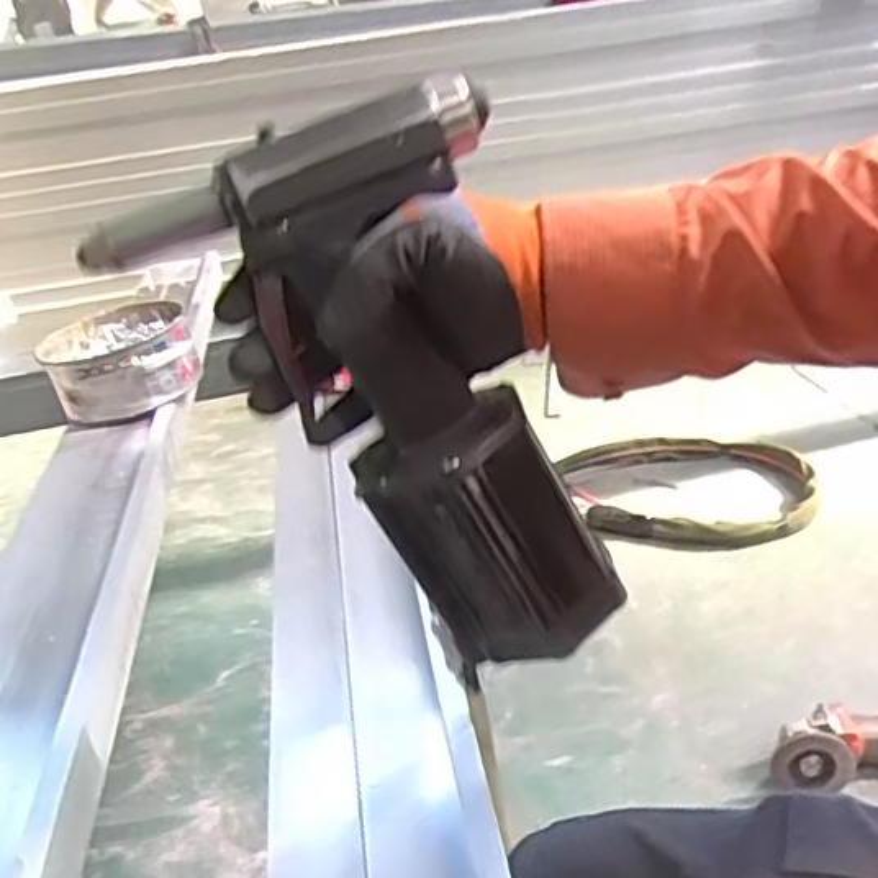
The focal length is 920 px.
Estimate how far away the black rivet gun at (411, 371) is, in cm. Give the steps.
Endpoints: (286, 133), (470, 687)
True span ≈ 27.6 cm
Span in pixels = √((470 − 286)² + (687 − 133)²) = 584 px
Depth = focal length × true span / span in pixels = 920 × 27.6 / 584 = 43.5 cm
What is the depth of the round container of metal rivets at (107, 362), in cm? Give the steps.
Endpoints: (52, 387), (191, 338)
True span ≈ 16.6 cm
Span in pixels = √((191 − 52)² + (387 − 338)²) = 147 px
Depth = focal length × true span / span in pixels = 920 × 16.6 / 147 = 103.9 cm
